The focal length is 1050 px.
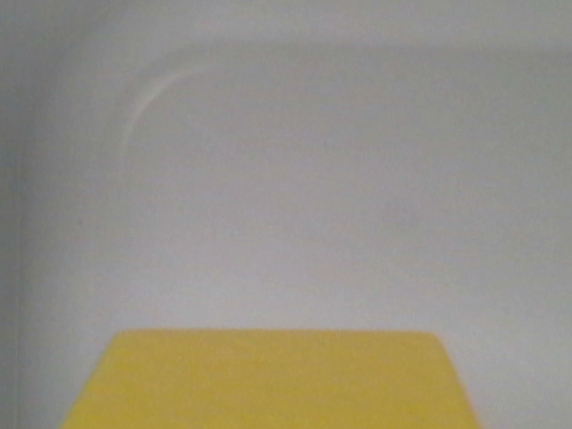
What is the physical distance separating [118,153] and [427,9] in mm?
132

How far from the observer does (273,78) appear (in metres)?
0.405

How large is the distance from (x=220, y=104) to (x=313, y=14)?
1.97 inches

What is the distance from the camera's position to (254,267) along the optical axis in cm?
41.7

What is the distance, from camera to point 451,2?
398 mm

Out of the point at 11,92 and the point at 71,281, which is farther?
the point at 71,281

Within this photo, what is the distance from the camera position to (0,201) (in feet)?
1.288

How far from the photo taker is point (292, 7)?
15.77 inches

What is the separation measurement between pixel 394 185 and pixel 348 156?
0.070 feet

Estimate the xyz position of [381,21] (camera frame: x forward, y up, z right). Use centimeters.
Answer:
(40.0, 7.4, 3.6)

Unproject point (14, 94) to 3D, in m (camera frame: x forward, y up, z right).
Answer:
(0.383, 0.044, -0.099)

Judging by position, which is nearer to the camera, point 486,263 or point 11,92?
point 11,92

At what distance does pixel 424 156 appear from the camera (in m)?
0.407

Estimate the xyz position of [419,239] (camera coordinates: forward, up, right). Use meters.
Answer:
(0.412, -0.010, 0.052)

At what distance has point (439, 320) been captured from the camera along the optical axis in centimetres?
41.6

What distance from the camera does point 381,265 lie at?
414 millimetres

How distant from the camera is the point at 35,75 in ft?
1.287

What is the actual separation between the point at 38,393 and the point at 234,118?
13.5cm

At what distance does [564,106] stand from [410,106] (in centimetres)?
5.8

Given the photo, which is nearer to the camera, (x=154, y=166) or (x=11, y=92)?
(x=11, y=92)

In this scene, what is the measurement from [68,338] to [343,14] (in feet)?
0.549
